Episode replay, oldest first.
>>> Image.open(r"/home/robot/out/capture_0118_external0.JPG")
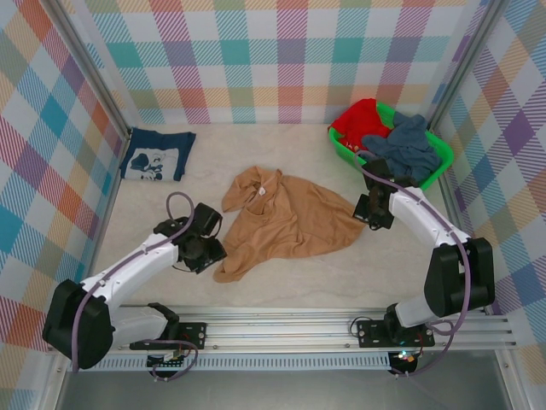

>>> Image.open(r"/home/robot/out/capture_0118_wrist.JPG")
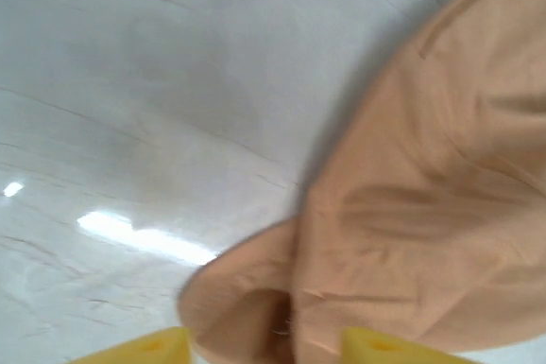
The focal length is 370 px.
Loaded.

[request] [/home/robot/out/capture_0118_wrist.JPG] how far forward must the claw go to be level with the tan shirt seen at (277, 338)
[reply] 2 inches
